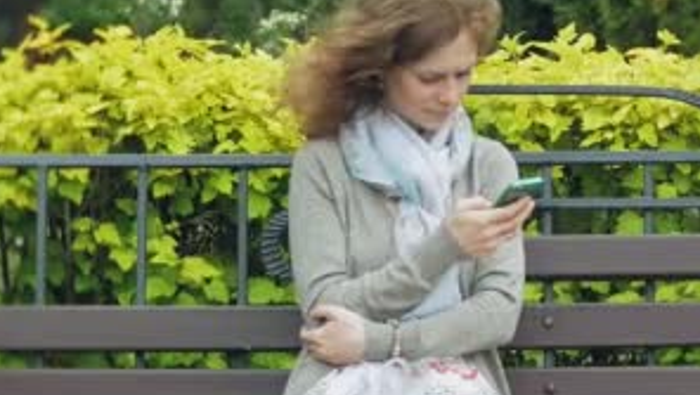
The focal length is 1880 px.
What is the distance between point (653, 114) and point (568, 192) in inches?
9.4

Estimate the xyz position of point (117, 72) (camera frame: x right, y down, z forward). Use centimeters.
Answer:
(-47, -25, 379)

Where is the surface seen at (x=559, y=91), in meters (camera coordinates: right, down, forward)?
(0.41, -0.21, 3.65)

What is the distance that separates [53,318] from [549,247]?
2.97ft

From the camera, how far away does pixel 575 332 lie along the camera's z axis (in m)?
3.39

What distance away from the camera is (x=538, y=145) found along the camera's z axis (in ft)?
12.7

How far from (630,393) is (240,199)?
80 cm

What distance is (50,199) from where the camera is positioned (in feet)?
12.6

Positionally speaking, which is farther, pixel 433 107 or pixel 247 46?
pixel 247 46

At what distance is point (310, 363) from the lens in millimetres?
3121

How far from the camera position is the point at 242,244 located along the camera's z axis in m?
3.51

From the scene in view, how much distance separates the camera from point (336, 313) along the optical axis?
302 centimetres

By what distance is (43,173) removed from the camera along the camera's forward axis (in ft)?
11.3

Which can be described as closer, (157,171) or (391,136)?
(391,136)

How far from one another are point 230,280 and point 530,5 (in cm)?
115

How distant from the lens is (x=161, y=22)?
4.58m

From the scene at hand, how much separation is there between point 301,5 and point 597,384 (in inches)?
54.6

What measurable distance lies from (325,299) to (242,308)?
1.19ft

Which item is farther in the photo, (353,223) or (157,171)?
(157,171)

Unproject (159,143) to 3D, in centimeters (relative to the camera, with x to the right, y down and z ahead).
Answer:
(-38, -11, 381)

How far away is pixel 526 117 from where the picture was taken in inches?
151
